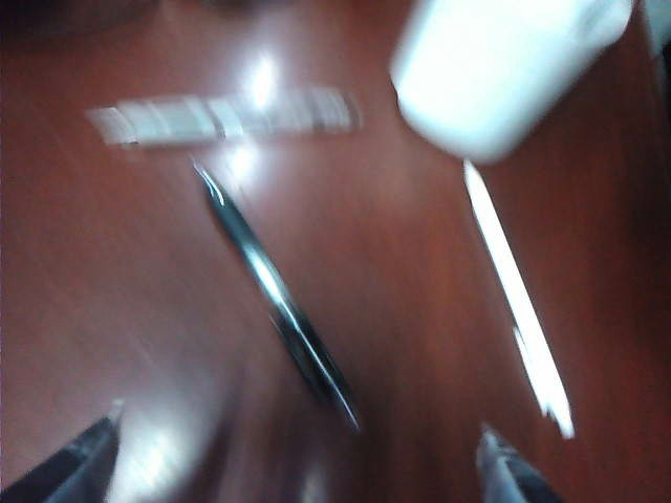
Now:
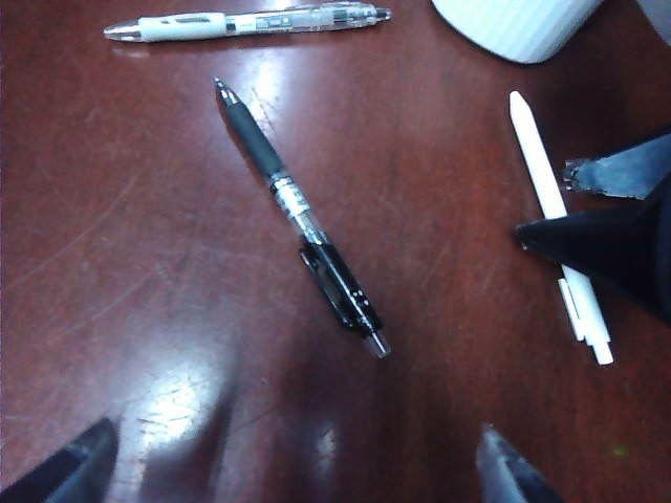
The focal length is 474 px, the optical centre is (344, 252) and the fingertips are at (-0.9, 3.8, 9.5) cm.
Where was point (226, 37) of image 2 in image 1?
[216, 142]
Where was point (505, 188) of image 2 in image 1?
[465, 253]
